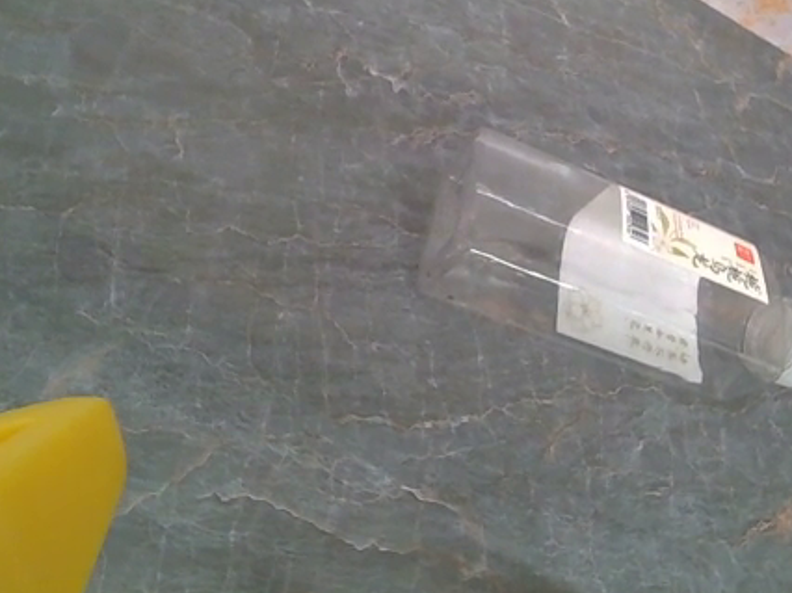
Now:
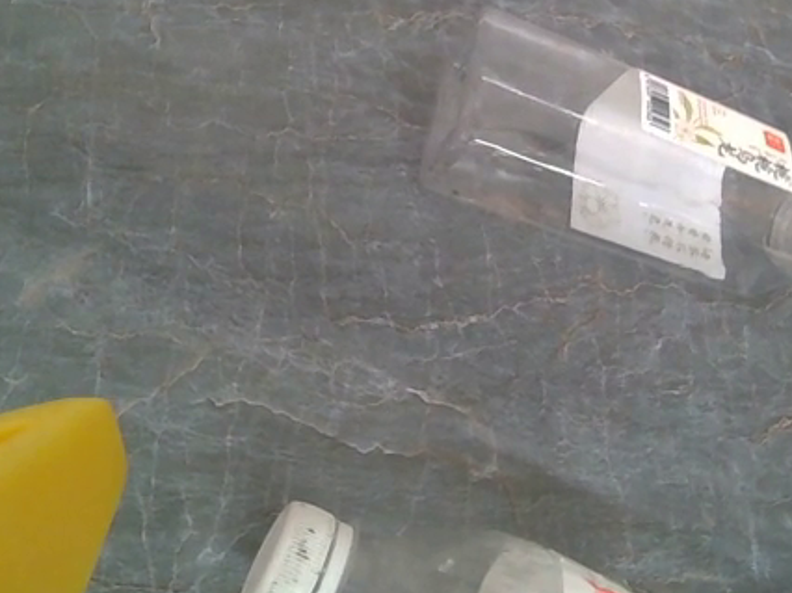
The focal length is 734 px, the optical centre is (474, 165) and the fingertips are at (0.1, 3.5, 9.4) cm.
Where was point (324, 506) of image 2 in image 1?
out of view
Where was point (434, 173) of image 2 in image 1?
[430, 279]
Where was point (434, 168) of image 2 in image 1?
[431, 274]
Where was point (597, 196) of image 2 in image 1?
[581, 302]
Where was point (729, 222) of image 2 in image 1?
[705, 328]
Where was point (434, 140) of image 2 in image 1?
[431, 248]
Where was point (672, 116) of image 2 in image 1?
[650, 229]
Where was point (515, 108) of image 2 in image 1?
[506, 219]
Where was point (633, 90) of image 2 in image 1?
[614, 204]
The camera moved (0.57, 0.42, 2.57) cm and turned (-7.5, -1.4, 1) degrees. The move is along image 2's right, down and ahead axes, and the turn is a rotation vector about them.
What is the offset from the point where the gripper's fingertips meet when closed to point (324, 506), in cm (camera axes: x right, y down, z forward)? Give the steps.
Same point in image 1: out of view, so can't triangulate
Depth by eye ≈ 23.0 cm
Right of the camera = (x - centre x) · depth / focal length = (324 - 474) · 23.0 / 734 = -4.7 cm
Down from the camera = (y - centre y) · depth / focal length = (506 - 165) · 23.0 / 734 = 10.7 cm
From the fingertips = (right, down, depth) - fingertips = (-4.7, 10.7, 23.0) - (0.1, 3.5, 9.4) = (-4.8, 7.2, 13.6) cm
Would the fingertips close on that exact spot? no
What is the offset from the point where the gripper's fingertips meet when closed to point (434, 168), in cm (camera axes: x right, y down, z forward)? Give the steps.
Same point in image 1: (431, 274)
Lens distortion: small, but the parallax is too slight for a reliable depth
Depth by eye ≈ 27.6 cm
Right of the camera = (x - centre x) · depth / focal length = (434 - 474) · 27.6 / 734 = -1.5 cm
Down from the camera = (y - centre y) · depth / focal length = (168 - 165) · 27.6 / 734 = 0.1 cm
From the fingertips = (right, down, depth) - fingertips = (-1.5, 0.1, 27.6) - (0.1, 3.5, 9.4) = (-1.6, -3.4, 18.2) cm
Would the fingertips close on that exact spot? no
